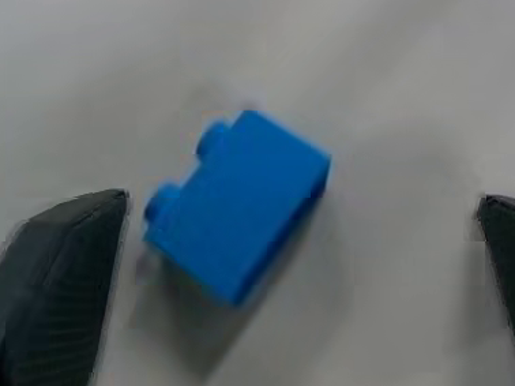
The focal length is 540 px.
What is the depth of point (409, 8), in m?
0.124
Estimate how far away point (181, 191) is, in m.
0.096
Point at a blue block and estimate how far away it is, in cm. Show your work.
Location: (222, 224)
Endpoints: (183, 269), (285, 130)
Span in pixels = √((285 - 183)² + (269 - 130)²) = 172 px
Actual span ≈ 3.1 cm
Distance from the camera = focal length · actual span / span in pixels = 540 · 3.1 / 172 = 9.7 cm
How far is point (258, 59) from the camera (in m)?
0.123
